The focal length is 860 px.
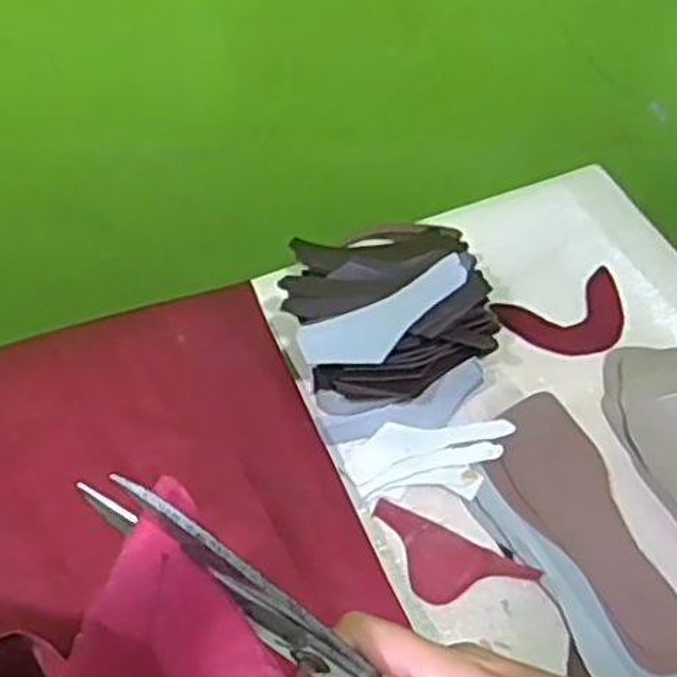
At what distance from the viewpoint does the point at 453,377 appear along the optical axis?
0.758m

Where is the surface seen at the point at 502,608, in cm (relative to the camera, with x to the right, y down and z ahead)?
(12.9, 21.3, 65.7)

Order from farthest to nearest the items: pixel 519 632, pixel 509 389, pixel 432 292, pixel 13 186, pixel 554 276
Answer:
pixel 13 186, pixel 554 276, pixel 509 389, pixel 432 292, pixel 519 632

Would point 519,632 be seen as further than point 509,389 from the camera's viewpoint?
No

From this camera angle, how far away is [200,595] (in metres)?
0.246

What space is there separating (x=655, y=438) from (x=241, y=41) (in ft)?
2.182

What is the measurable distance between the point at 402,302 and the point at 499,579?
240mm

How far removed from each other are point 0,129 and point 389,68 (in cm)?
50.2

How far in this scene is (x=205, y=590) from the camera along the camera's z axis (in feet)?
0.811

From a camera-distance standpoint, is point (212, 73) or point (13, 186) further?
point (13, 186)

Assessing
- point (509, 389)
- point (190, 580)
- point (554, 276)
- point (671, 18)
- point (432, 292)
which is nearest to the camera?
point (190, 580)

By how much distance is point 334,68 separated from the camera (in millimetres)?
1082

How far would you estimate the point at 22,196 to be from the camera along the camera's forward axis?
1218 millimetres

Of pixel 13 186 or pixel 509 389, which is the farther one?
pixel 13 186

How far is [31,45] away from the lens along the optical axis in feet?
3.476

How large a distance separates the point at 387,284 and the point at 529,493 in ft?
0.699

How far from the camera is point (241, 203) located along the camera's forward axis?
3.985ft

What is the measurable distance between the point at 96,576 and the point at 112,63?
2.194 feet

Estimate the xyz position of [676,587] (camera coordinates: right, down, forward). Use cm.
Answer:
(26.9, 19.8, 66.3)

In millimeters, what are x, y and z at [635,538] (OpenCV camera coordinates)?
(245, 165, 691)

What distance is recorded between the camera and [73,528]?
0.684 meters

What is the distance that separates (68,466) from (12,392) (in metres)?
0.103

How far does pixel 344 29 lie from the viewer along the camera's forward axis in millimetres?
1045
